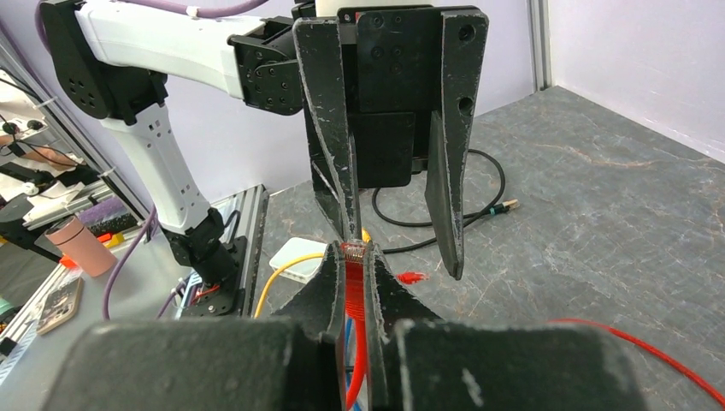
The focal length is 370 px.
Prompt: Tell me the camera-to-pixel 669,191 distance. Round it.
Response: 0.49 m

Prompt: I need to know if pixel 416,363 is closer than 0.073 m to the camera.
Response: yes

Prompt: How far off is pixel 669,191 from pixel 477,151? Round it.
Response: 0.30 m

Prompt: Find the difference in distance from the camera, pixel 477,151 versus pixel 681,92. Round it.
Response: 0.17 m

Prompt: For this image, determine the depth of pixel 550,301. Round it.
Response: 0.42 m

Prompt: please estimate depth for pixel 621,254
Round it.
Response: 0.44 m

